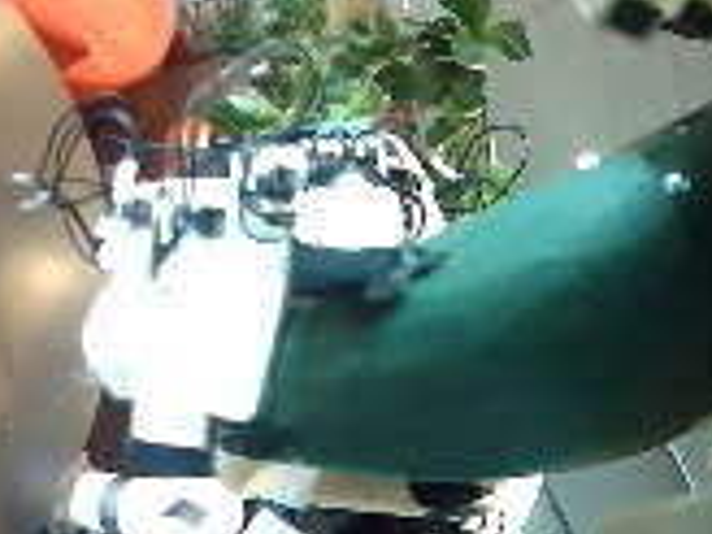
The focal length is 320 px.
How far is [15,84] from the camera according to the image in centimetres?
27.7

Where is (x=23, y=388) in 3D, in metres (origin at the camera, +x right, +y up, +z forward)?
(-0.409, -0.152, 0.251)

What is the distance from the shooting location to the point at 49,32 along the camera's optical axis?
0.453 metres

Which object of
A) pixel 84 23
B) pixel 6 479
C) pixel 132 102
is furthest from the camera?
pixel 132 102

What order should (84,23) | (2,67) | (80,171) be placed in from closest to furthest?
(2,67) → (80,171) → (84,23)

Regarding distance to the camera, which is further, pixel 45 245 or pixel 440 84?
pixel 440 84

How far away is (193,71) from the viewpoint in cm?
275.1

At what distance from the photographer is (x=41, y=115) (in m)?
0.336

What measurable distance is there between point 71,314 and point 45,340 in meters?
0.068

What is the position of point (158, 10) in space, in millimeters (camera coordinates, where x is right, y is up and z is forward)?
(-1070, 1635, 1443)

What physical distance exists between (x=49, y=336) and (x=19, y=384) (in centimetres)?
8.8

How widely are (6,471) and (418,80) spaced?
1905 millimetres

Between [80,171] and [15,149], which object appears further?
[80,171]

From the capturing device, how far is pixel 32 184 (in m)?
0.317

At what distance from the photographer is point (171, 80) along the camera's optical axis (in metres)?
2.265

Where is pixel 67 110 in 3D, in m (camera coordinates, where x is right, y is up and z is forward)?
(-0.483, 0.300, 0.396)

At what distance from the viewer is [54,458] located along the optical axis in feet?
0.869

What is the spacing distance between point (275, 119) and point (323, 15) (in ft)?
4.835

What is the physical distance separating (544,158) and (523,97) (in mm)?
578

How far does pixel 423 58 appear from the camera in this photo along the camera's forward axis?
153.2 centimetres

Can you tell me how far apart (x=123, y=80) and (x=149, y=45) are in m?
0.433

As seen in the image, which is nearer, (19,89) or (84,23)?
(19,89)

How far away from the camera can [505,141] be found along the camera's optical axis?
10.733 feet
